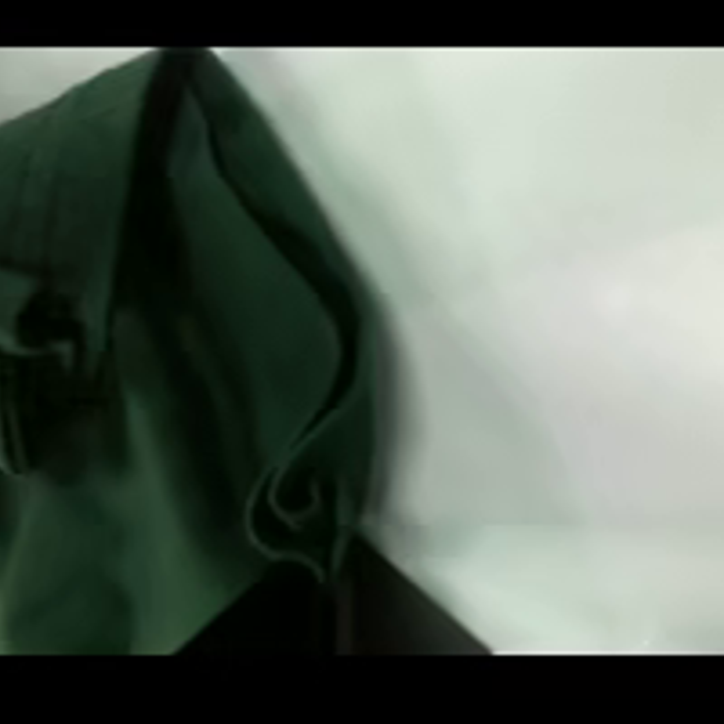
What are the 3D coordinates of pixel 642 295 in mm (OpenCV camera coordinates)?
(43, -10, 130)

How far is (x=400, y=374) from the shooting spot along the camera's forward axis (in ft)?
0.551

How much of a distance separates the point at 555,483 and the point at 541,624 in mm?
36

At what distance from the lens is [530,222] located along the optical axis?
0.135 metres

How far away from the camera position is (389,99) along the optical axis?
143 millimetres

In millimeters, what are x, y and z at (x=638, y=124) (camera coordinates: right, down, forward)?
(40, -34, 124)

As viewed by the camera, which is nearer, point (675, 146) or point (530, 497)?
point (675, 146)

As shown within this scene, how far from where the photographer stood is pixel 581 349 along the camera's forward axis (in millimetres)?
140

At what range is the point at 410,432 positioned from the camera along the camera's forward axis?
0.172 metres

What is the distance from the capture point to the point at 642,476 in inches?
5.65

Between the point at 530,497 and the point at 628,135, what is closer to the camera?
the point at 628,135

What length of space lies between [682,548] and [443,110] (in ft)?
0.278

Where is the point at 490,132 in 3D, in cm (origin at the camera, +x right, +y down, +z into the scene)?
(2.0, -3.6, 13.4)

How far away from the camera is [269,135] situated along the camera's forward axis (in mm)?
165

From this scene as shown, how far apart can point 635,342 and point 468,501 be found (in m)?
0.053

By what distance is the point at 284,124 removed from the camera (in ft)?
0.531

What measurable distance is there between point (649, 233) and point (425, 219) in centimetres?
3.8

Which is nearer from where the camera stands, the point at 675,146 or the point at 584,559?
the point at 675,146

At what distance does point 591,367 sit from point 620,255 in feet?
0.067

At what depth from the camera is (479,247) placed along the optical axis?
14.2cm
